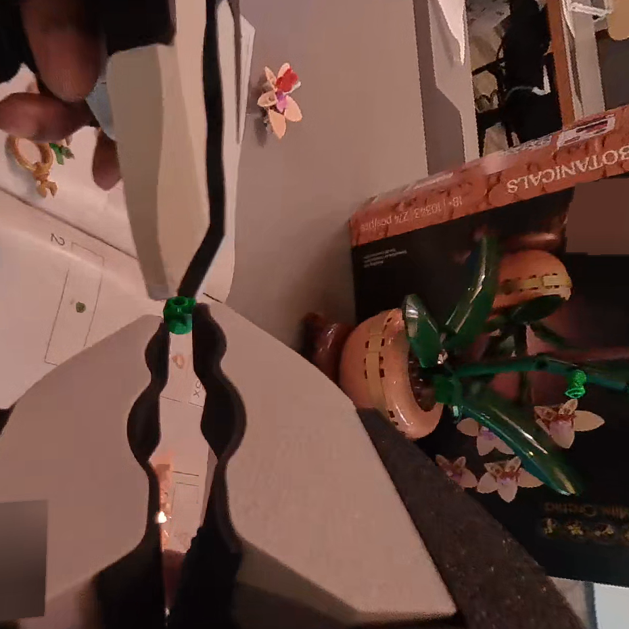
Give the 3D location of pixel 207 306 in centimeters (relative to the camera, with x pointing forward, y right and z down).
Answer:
(12.7, -2.7, -0.2)

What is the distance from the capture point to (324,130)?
45.3 centimetres

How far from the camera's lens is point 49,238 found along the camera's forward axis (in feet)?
0.707

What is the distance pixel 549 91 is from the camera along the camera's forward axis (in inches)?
77.71

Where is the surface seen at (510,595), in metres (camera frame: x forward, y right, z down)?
(0.070, 0.022, 0.034)

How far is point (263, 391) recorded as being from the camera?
9.8 cm

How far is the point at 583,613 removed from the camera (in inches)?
149.19

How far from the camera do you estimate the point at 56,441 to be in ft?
0.255

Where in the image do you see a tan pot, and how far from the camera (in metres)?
[393,391], 0.327 metres

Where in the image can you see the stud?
(180, 315)

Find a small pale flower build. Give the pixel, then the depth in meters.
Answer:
(281, 99), 0.379 meters

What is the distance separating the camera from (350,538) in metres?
0.073

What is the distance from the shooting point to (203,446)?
0.922 ft
